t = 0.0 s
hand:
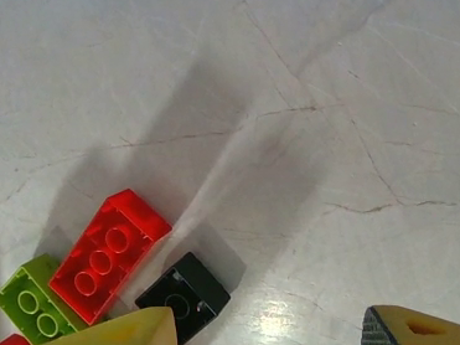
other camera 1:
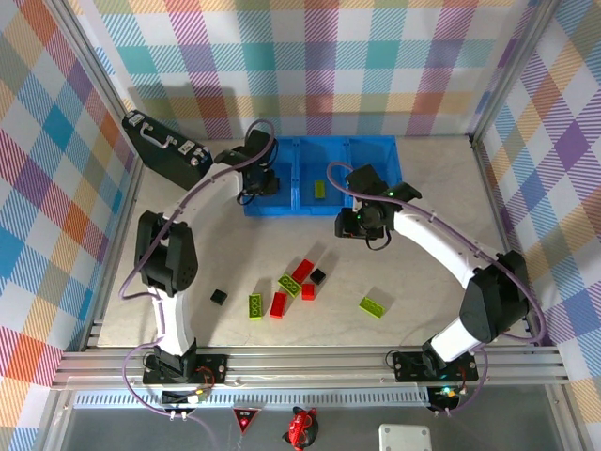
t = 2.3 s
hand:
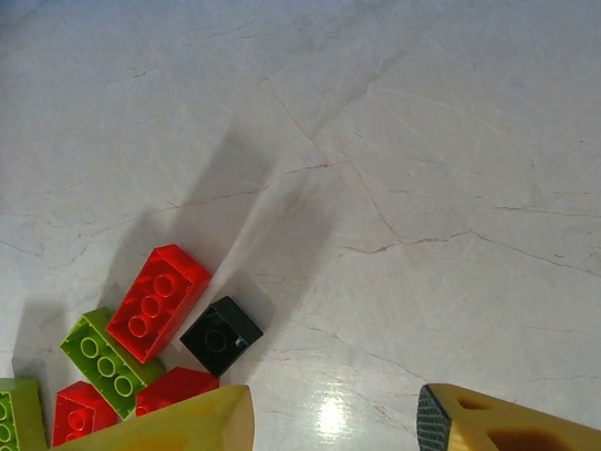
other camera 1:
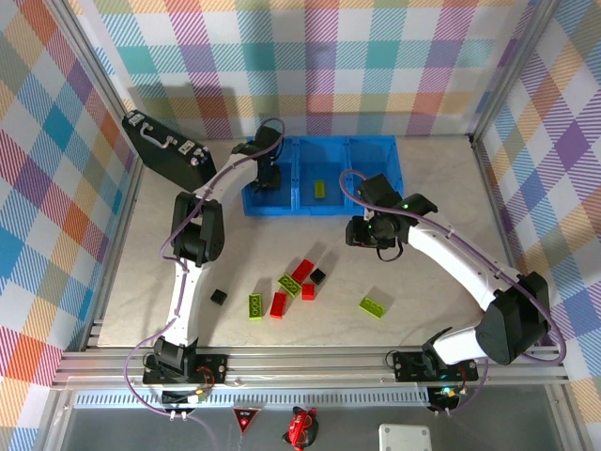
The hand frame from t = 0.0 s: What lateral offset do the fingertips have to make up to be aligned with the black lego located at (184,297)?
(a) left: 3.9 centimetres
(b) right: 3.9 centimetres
a
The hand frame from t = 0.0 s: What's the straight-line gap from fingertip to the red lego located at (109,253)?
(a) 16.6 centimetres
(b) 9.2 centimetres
a
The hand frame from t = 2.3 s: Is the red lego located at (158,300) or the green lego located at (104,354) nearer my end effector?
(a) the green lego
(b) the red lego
b
